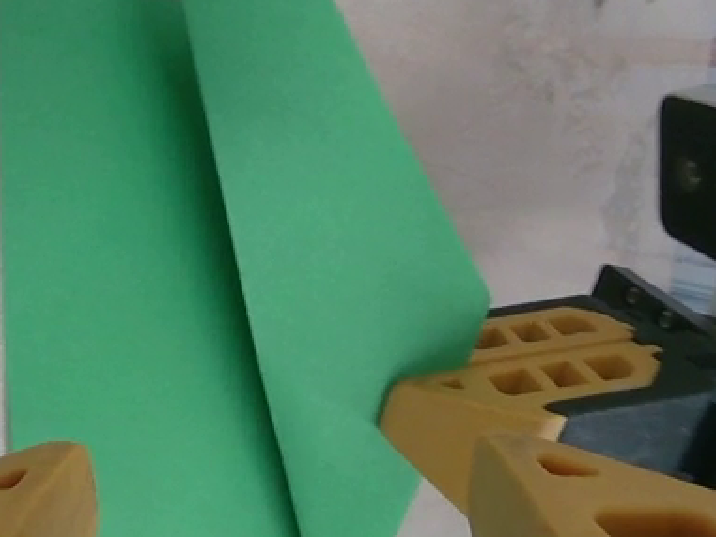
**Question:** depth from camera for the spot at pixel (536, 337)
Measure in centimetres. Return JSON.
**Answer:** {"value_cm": 20.1}

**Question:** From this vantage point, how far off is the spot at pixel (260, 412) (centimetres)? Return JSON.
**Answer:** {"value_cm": 18.9}

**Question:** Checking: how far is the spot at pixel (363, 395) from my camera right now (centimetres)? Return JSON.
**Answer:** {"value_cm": 18.0}

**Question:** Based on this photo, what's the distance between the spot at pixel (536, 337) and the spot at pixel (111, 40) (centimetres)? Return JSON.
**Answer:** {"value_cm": 13.0}

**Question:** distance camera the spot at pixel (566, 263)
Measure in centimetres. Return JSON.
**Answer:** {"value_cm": 40.6}

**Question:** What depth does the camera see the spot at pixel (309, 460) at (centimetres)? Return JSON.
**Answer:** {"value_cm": 18.5}

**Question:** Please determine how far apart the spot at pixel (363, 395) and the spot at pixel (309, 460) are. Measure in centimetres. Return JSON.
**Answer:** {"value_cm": 2.2}

